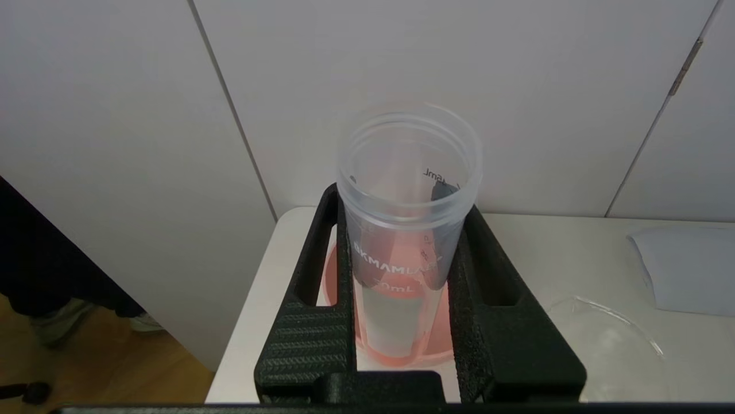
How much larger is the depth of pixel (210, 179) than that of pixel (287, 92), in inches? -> 4.1 inches
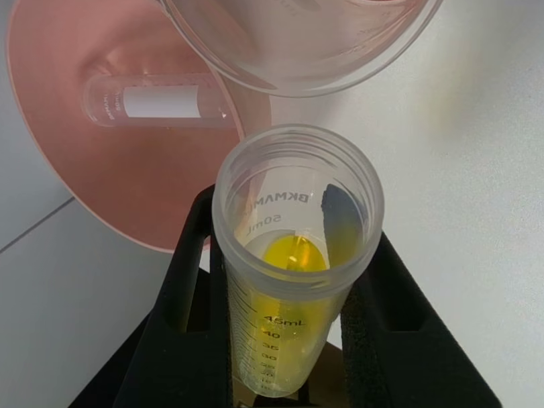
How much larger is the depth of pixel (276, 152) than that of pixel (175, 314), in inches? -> 1.0 inches
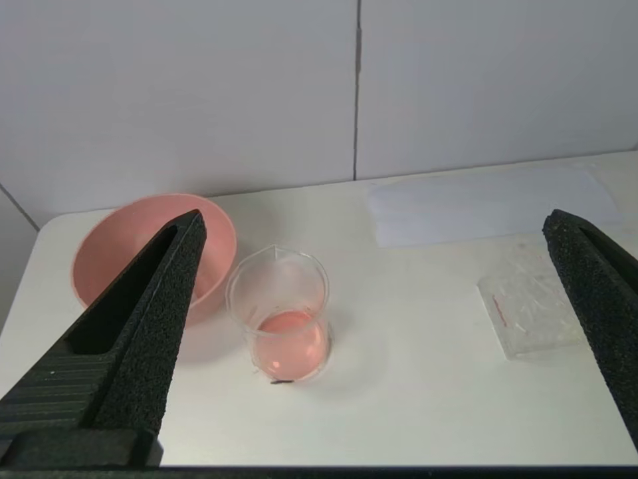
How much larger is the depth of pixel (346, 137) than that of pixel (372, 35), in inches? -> 3.7 inches
